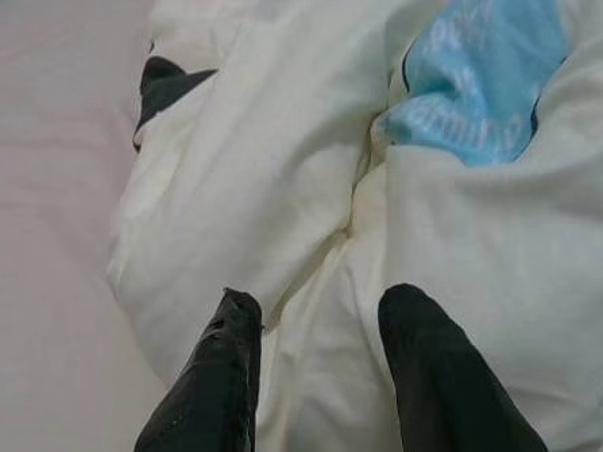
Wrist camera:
Q: Which one's further back, the spot at pixel (417,95) or the spot at pixel (60,413)?
A: spot at pixel (60,413)
Q: Check whether the distance from the camera to the spot at pixel (304,389) exceeds 20 centimetres. Return a boolean.
A: false
Q: Depth to the spot at pixel (8,88), please. Report lengths in centimetres. Leave out the unit.
A: 52.3
